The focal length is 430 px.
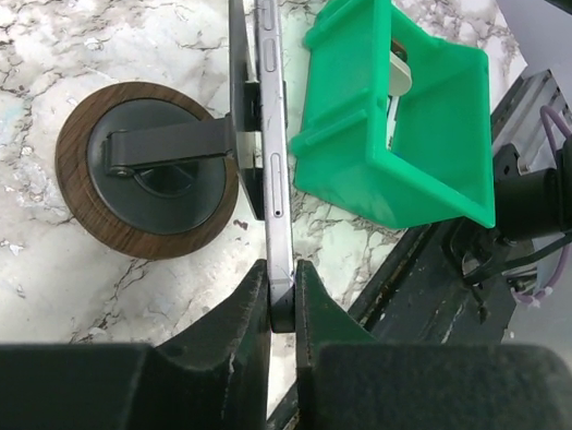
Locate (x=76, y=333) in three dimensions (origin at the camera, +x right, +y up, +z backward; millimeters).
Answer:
(-93, -52, -192)

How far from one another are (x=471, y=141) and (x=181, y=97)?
19.9 cm

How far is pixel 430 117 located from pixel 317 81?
0.341 ft

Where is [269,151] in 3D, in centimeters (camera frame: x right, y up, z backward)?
(-0.5, 1.9, -12.9)

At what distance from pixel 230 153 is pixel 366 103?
0.088 meters

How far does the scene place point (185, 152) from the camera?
183mm

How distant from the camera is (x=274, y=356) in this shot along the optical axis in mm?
248

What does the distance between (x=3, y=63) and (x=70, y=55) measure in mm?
29

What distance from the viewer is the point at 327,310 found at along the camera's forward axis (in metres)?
0.096

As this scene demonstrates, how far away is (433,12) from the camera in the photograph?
0.445 m

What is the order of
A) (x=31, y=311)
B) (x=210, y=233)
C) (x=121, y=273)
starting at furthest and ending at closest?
(x=210, y=233) → (x=121, y=273) → (x=31, y=311)

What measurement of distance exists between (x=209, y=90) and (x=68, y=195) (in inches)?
4.13

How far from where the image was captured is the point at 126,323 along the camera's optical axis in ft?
0.674

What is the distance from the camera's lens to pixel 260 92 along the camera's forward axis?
13.3cm

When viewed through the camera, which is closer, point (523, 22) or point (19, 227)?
point (19, 227)

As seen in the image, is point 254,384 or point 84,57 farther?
point 84,57

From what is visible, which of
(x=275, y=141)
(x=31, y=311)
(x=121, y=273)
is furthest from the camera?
(x=121, y=273)

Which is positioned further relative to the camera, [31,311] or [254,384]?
[31,311]

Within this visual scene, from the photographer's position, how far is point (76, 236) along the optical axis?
0.201m

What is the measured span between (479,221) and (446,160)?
6.2 centimetres

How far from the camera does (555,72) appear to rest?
59.1 centimetres

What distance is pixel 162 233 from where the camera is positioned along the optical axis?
0.703 feet

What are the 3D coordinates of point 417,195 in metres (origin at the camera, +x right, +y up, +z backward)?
(0.079, 0.011, -0.252)
